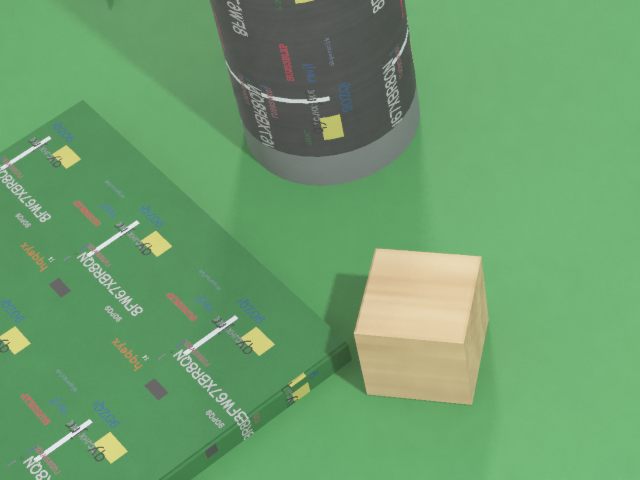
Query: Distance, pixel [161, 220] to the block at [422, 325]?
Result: Approximately 117 millimeters.
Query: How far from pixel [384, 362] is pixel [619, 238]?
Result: About 96 millimeters, straight-line.
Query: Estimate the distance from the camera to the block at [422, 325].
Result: That's 493 millimeters.
